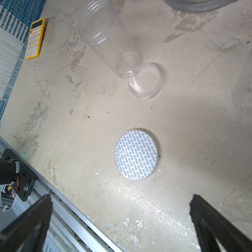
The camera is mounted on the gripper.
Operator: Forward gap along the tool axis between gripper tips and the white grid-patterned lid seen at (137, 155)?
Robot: About 143 mm, forward only.
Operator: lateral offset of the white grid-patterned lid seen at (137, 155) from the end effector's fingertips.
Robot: Estimate: 27 mm to the right.
